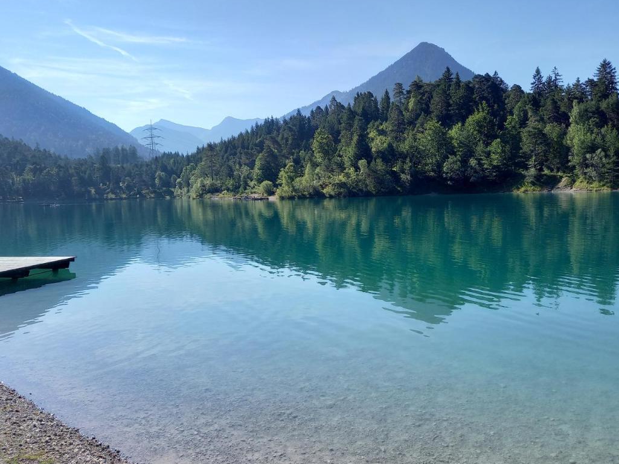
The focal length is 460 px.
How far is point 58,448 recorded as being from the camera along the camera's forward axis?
37.0ft

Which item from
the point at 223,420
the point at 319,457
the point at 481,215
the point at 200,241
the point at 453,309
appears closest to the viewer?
the point at 319,457

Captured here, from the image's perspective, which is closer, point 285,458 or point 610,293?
point 285,458

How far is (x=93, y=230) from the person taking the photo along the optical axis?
7489 cm

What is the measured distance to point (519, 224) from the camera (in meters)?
57.2

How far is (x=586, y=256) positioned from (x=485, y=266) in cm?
877

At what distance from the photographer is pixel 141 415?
547 inches

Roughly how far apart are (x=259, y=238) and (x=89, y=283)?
82.2ft

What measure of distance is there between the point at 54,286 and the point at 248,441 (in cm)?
2803

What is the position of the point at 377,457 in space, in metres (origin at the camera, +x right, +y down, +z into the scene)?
(1.64, 5.43, 11.02)

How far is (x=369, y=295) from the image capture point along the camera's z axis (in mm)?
27157

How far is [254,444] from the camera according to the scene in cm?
1190

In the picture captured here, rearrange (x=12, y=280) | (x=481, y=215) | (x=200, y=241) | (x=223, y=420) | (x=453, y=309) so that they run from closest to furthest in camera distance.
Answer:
(x=223, y=420) → (x=453, y=309) → (x=12, y=280) → (x=200, y=241) → (x=481, y=215)

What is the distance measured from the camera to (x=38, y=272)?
39.5 meters

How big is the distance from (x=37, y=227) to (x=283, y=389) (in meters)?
81.2

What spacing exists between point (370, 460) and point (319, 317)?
12544 millimetres

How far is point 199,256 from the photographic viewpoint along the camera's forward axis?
4594cm

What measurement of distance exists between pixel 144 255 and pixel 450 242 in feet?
103

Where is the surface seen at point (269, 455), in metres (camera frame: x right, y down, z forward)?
(-0.98, 5.53, 11.40)

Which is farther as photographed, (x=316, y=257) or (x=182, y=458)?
(x=316, y=257)

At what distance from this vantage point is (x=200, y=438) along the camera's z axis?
12363 mm

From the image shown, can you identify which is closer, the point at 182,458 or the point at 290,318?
the point at 182,458

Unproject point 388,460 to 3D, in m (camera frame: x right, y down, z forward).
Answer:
(1.89, 5.44, 10.89)
